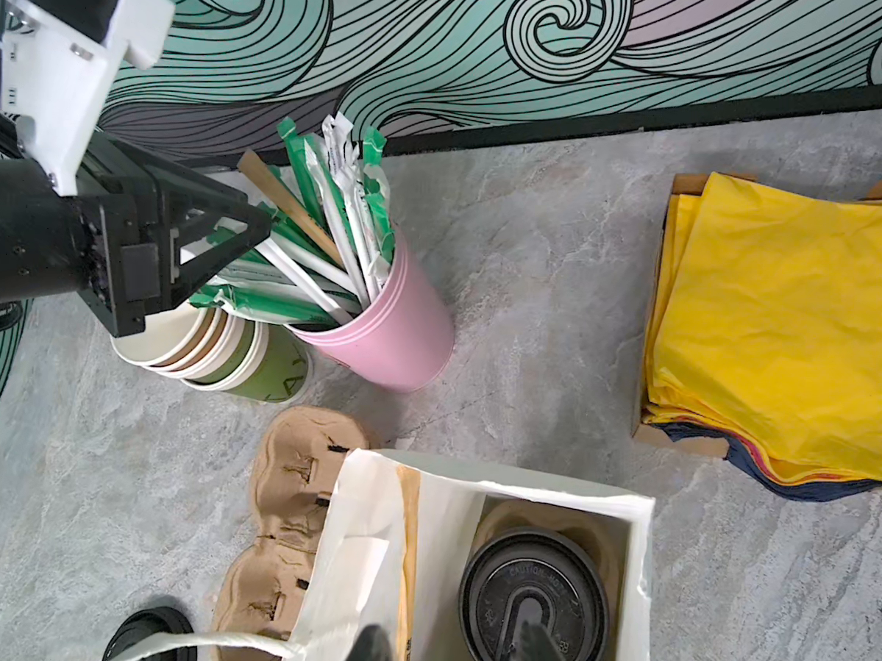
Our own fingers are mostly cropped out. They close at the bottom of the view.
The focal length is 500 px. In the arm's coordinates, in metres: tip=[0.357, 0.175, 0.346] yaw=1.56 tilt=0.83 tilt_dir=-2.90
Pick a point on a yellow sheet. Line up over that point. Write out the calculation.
Yellow sheet: at (848, 343)
Going straight down, the gripper lands at: (538, 584)
Offset right in the image: about 0.222 m
Offset up in the image: about 0.148 m
Image right, in the arm's axes = (cos(yaw), sin(yaw)) = (cos(1.56), sin(1.56)) = (0.011, 1.000)
Image up, in the arm's axes = (-sin(yaw), cos(yaw)) = (-1.000, 0.011)
Move = offset right * image right + offset up * image up = 0.222 * (0.011, 1.000) + 0.148 * (-1.000, 0.011) = (-0.146, 0.224) m
Target = tip + move = (0.357, 0.175) + (-0.146, 0.224) = (0.211, 0.399) m
Length of the move = sqrt((-0.146)^2 + 0.224^2) = 0.267 m
Lined up to begin with (within 0.02 m)? 0.267 >= 0.02, so no
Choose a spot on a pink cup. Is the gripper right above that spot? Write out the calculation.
Pink cup: at (396, 340)
Going straight down, the gripper lands at: (538, 584)
Offset right in the image: about -0.101 m
Offset up in the image: about 0.163 m
Image right, in the arm's axes = (cos(yaw), sin(yaw)) = (cos(1.56), sin(1.56)) = (0.011, 1.000)
Image up, in the arm's axes = (-sin(yaw), cos(yaw)) = (-1.000, 0.011)
Move = offset right * image right + offset up * image up = -0.101 * (0.011, 1.000) + 0.163 * (-1.000, 0.011) = (-0.164, -0.099) m
Target = tip + move = (0.357, 0.175) + (-0.164, -0.099) = (0.193, 0.076) m
Length of the move = sqrt((-0.164)^2 + (-0.099)^2) = 0.192 m
Lined up (within 0.02 m)? 0.192 >= 0.02, so no
